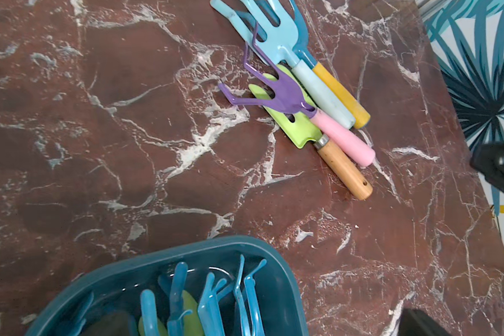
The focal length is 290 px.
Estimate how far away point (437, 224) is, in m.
0.44
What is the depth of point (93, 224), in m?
0.21
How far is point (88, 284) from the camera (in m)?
0.15
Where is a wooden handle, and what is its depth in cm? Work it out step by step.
Pixel: (342, 165)
Edges: (324, 144), (368, 196)
Apparent size = √((368 − 324)² + (196 − 144)²) = 68 px
Real size ≈ 7.9 cm
Distance = focal length × real size / apparent size = 290 × 7.9 / 68 = 33.7 cm
